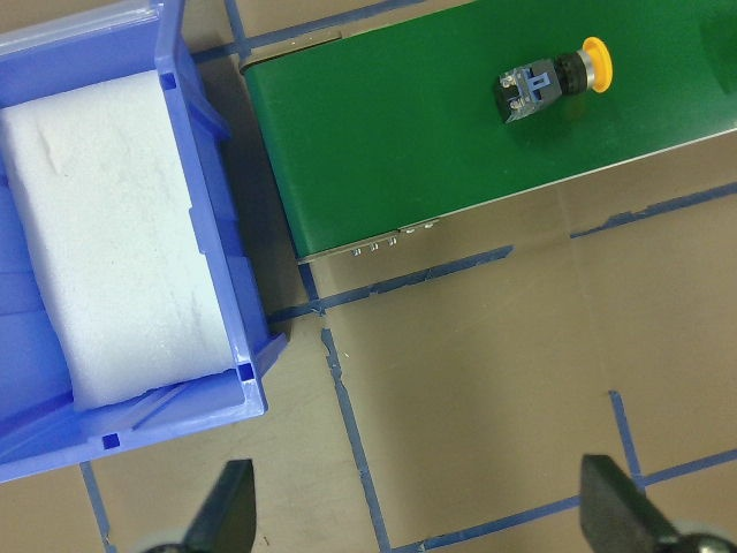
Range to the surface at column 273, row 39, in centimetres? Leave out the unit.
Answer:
47.3
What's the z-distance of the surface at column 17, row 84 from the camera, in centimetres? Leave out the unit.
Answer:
42.1
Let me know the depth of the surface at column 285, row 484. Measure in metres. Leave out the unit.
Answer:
0.487
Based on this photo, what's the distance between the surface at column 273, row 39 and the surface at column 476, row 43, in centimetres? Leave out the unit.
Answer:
18.2
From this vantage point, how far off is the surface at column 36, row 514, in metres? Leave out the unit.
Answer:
0.483
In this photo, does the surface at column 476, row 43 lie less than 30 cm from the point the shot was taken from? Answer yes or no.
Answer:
No
